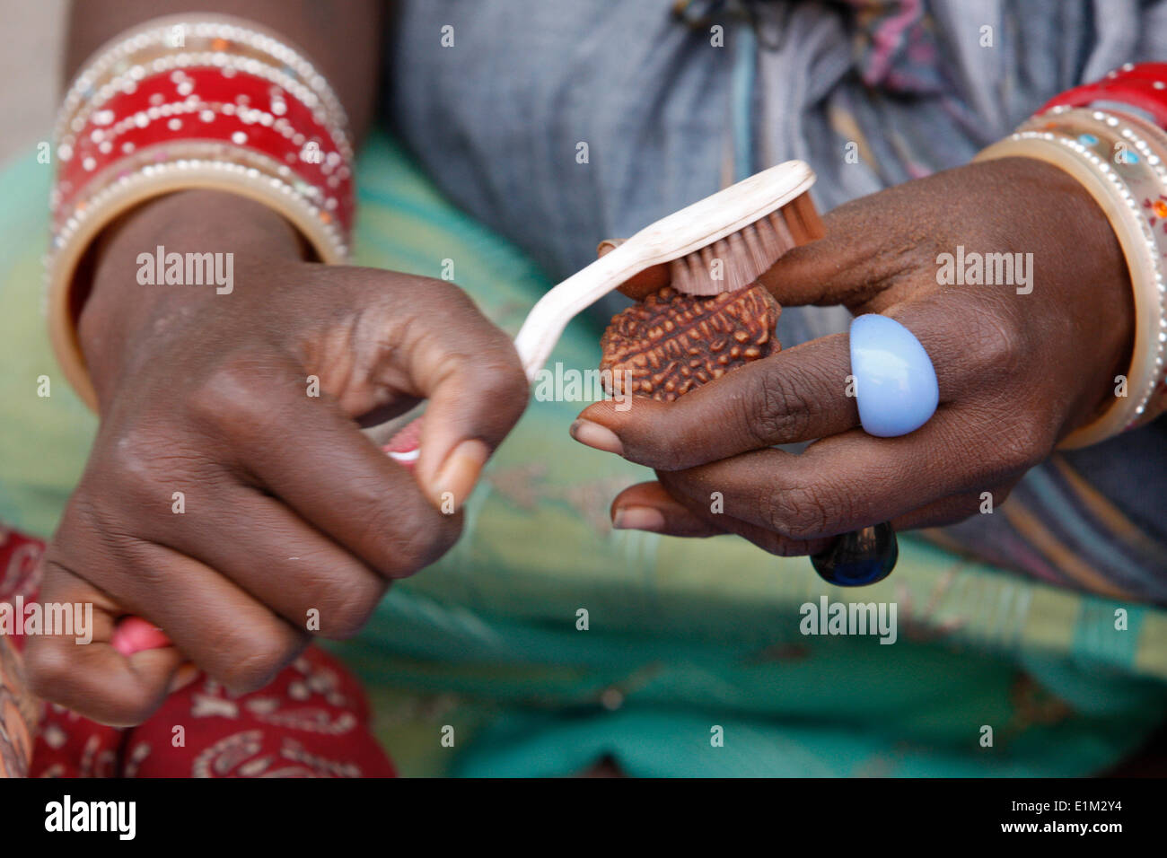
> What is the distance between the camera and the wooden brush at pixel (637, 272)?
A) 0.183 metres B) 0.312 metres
B
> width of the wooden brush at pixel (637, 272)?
0.012 metres.
